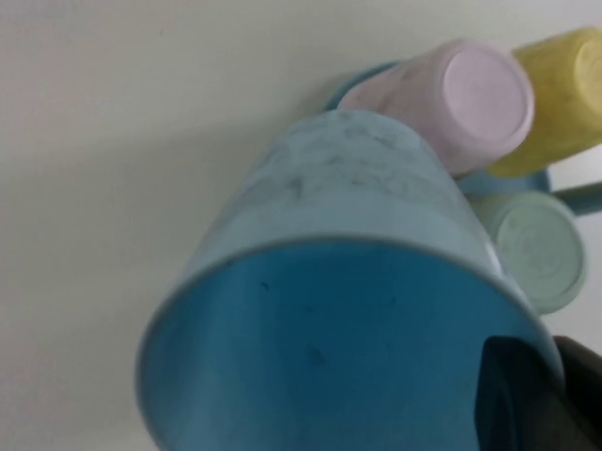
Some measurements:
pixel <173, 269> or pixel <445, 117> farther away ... Pixel <173, 269>.
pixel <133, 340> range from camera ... 14 inches.
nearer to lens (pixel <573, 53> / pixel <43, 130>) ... Pixel <573, 53>.
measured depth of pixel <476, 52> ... 10 inches.
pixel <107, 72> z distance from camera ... 15 inches.
